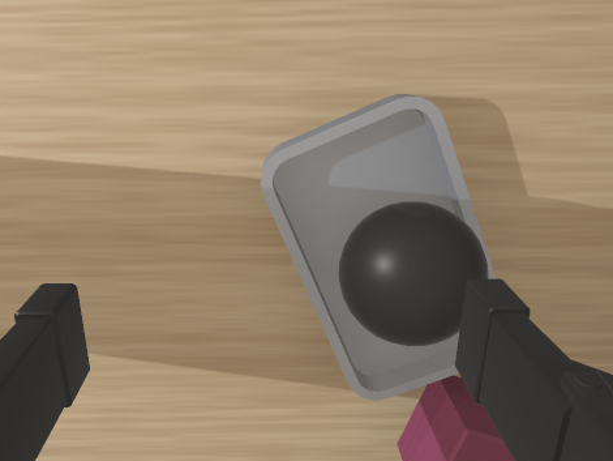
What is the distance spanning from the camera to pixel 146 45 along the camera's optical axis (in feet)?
0.70

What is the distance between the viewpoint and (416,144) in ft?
0.75

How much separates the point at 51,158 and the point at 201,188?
0.07 meters

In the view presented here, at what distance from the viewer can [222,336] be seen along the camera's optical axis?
254mm

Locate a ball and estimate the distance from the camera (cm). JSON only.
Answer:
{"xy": [410, 272], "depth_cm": 18.7}

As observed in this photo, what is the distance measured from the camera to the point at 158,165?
227 millimetres

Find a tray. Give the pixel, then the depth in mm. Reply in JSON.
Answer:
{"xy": [347, 195], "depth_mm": 233}

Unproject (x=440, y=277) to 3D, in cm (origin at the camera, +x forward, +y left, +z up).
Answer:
(18.7, -4.6, -1.6)

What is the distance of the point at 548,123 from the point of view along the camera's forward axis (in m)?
0.23

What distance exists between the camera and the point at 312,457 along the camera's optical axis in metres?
0.28

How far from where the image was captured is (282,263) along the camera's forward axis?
0.802 feet

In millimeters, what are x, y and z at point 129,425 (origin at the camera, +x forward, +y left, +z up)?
(266, 90, -99)

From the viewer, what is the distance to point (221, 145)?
0.23 meters
